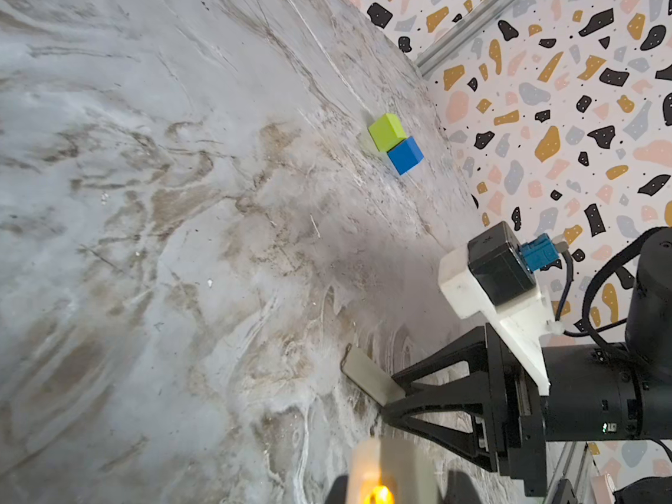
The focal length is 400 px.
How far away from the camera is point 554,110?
0.703 m

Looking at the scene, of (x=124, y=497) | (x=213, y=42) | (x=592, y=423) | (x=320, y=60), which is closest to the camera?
(x=124, y=497)

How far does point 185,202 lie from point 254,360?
0.090 meters

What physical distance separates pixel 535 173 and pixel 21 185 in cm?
74.9

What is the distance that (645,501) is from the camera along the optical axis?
326 millimetres

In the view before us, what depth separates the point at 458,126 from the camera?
32.11 inches

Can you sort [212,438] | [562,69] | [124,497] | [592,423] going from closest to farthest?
1. [124,497]
2. [212,438]
3. [592,423]
4. [562,69]

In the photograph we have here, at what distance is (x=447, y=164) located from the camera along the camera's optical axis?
68.2 centimetres

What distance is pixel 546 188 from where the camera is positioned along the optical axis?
706mm

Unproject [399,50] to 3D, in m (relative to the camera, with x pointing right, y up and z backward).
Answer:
(0.125, 0.352, -0.757)

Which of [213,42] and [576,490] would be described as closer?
[213,42]

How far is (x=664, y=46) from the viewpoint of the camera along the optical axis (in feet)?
1.973

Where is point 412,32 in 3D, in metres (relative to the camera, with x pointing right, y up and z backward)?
(0.155, 0.400, -0.783)

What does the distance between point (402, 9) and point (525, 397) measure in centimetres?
71.0

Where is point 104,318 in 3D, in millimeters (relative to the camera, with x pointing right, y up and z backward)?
(-94, -27, -181)

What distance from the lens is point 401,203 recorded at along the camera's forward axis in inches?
18.12

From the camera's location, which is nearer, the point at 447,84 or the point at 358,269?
the point at 358,269

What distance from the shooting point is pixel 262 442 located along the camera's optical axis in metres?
0.205

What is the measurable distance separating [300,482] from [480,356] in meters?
0.136

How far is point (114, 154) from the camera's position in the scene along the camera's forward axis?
0.220 metres

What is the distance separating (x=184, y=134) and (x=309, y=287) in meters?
0.117

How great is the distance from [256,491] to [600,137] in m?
0.751

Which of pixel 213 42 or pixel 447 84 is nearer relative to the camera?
pixel 213 42
